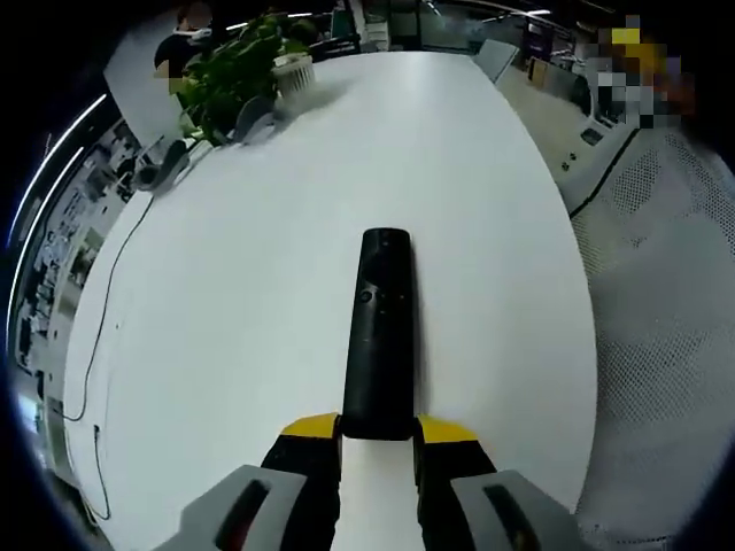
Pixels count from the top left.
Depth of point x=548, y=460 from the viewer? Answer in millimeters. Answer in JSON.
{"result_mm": 108}
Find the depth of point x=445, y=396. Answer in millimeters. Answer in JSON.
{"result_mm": 143}
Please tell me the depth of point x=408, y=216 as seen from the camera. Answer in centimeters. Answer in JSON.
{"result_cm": 21.1}
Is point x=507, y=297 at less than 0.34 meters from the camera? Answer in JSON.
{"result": true}
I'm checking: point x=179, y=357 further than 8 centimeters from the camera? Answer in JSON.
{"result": true}
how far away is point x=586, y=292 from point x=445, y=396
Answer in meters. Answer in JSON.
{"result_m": 0.156}
